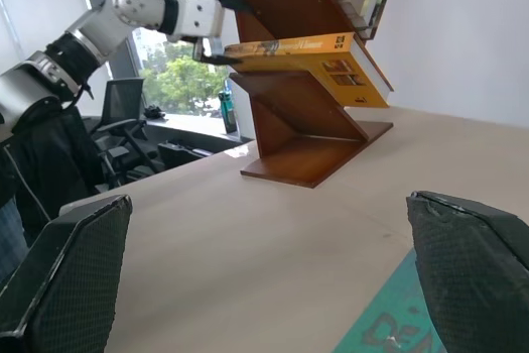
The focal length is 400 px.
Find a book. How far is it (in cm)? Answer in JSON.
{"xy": [335, 59], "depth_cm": 50.8}
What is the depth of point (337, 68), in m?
0.525
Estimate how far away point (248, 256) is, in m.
0.483
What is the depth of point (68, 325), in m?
0.065
